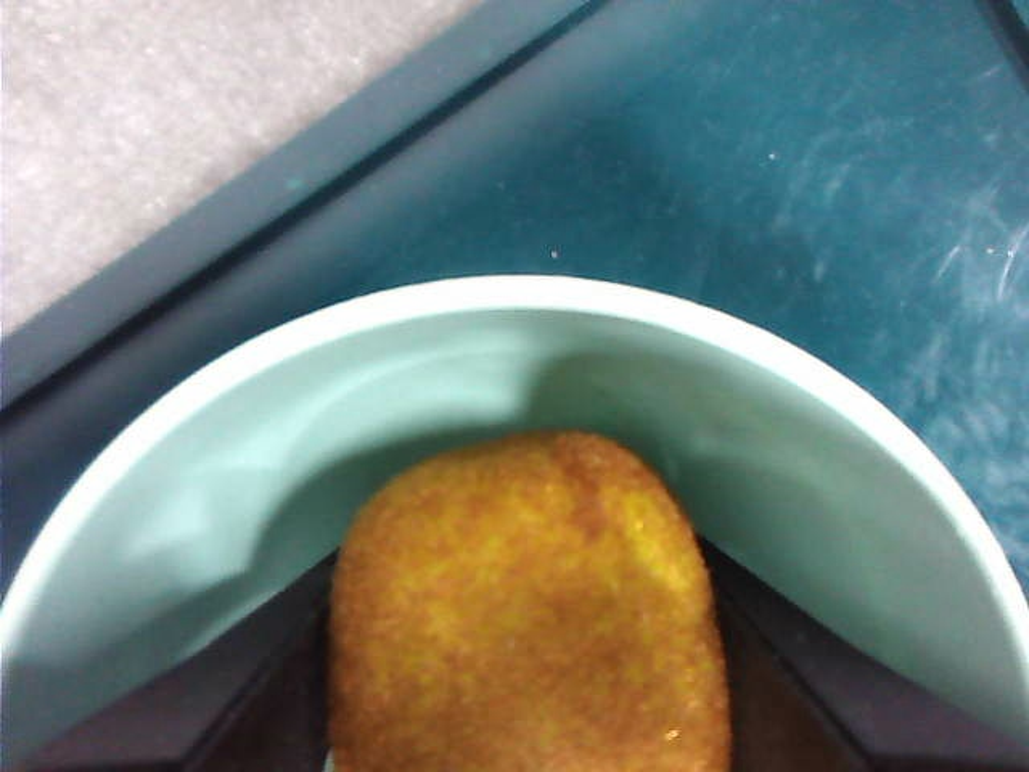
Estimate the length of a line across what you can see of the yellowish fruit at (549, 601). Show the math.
Physical span ≈ 5.2 cm
Opposite edges: (332, 601), (713, 601)
Span in pixels = 713 − 332 = 381 px
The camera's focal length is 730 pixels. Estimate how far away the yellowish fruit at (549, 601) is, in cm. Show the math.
Depth = focal length × physical span ÷ span in pixels = 730 × 5.2 ÷ 381 = 10.0 cm
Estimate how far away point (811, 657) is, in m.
0.084
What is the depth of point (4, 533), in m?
0.140
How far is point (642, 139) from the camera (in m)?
0.135
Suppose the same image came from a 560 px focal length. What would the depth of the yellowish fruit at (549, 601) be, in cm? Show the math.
Depth = focal length × physical span ÷ span in pixels = 560 × 5.2 ÷ 381 = 7.6 cm
